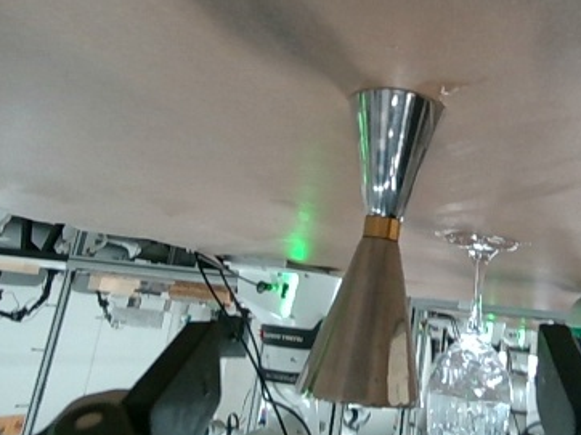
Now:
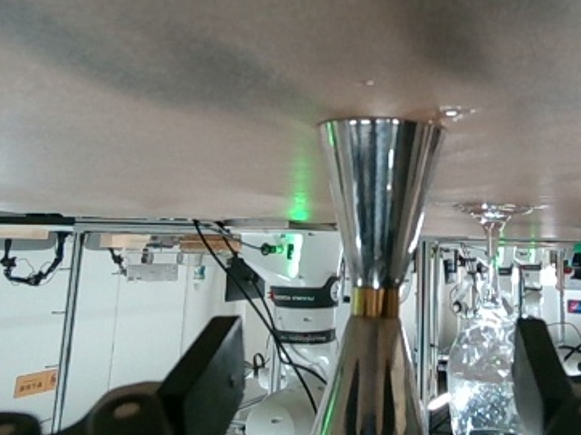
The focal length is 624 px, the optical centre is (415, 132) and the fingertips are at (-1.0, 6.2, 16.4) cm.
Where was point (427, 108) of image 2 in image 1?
[437, 80]
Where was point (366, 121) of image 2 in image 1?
[387, 90]
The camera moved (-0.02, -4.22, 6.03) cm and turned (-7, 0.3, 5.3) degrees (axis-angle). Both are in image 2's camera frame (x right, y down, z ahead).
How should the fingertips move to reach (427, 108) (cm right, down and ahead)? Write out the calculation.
Same point in image 1: (437, 80)
Lens distortion: small
With the camera's turn undone = (437, 80) rotated by (7, -0.3, -5.3) degrees = (426, 0)
Parallax in y = 0 - 108 = -108 px
Pixels from centre = 0 - 132 = -132 px
Depth = (focal length × move down - pixels from centre × move ahead) / parallax = (624 × (-4.22) - (-132) × 6.03) / (-108) = (-2633.28 - (-795.96)) / (-108) = -1837.32 / (-108) = 17.0 cm
Right of the camera = (x - centre x) × depth / focal length = (427 - 415) × 17.0 / 624 = 0.3 cm
Down from the camera = (y - centre y) × depth / focal length = (108 - 132) × 17.0 / 624 = -0.7 cm
Offset = (right, down, depth) - fingertips = (0.3, -0.7, 17.0) - (-1.0, 6.2, 16.4) = (1.3, -6.9, 0.6) cm
Would closing now pinch that exact spot? no
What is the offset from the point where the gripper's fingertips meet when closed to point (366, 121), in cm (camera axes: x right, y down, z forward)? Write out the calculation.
Same point in image 1: (387, 90)
Lens distortion: small
With the camera's turn undone = (387, 90) rotated by (7, -0.3, -5.3) degrees = (376, 15)
Parallax in y = 15 - 121 = -106 px
Pixels from centre = 15 - 132 = -117 px
Depth = (focal length × move down - pixels from centre × move ahead) / parallax = (624 × (-4.22) - (-117) × 6.03) / (-106) = (-2633.28 - (-705.51)) / (-106) = -1927.77 / (-106) = 18.2 cm
Right of the camera = (x - centre x) × depth / focal length = (366 - 415) × 18.2 / 624 = -1.4 cm
Down from the camera = (y - centre y) × depth / focal length = (121 - 132) × 18.2 / 624 = -0.3 cm
Offset = (right, down, depth) - fingertips = (-1.4, -0.3, 18.2) - (-1.0, 6.2, 16.4) = (-0.4, -6.5, 1.8) cm
Would closing now pinch that exact spot? no
